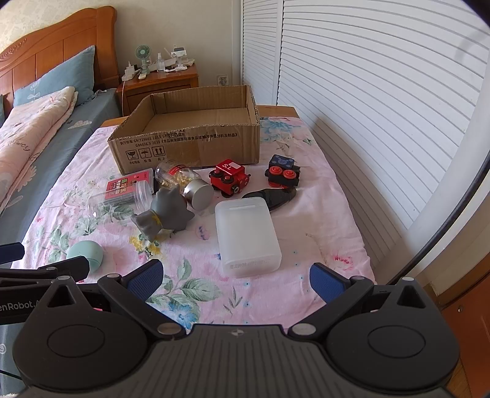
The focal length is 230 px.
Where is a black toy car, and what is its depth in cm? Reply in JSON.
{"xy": [283, 171], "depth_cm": 33.5}
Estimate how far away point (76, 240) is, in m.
0.28
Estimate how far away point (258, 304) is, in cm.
22.4
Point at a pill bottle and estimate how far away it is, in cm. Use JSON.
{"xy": [184, 181], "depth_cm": 30.1}
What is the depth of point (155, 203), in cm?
27.0
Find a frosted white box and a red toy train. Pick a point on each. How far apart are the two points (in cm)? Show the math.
Frosted white box: at (246, 236), depth ≈ 24.0 cm
Red toy train: at (230, 178), depth ≈ 32.0 cm
Gap across the image ≈ 7.6 cm
Depth gap = 32.0 - 24.0 = 8.0 cm
Distance = √(gap across the image² + depth gap²) = √(7.6² + 8.0²) = 11.0 cm
